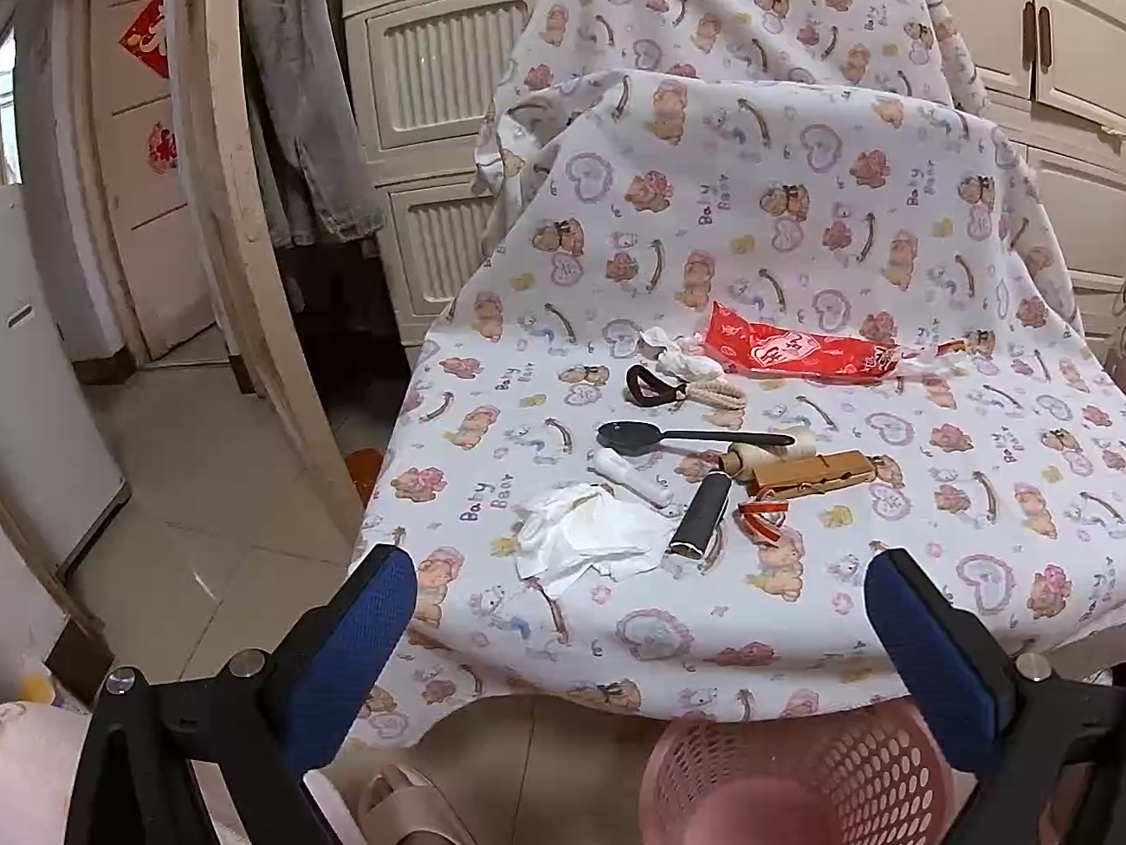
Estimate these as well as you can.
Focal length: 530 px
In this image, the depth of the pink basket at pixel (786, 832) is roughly forty-one centimetres.
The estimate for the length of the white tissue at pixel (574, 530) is seven centimetres.
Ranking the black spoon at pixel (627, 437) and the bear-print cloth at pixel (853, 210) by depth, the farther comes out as the bear-print cloth.
